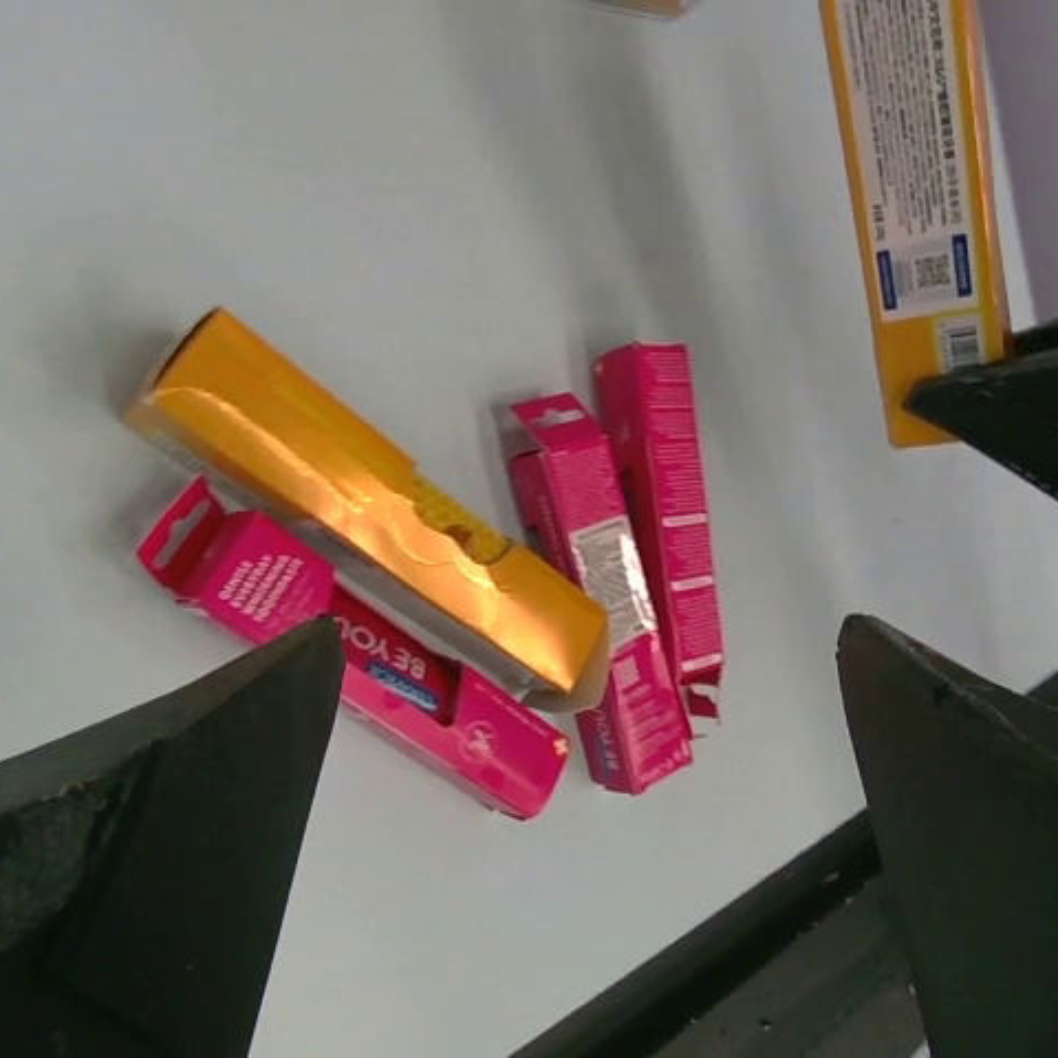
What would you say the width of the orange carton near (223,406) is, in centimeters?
4.5
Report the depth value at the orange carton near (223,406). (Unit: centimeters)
26.6
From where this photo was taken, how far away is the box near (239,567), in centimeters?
28.1
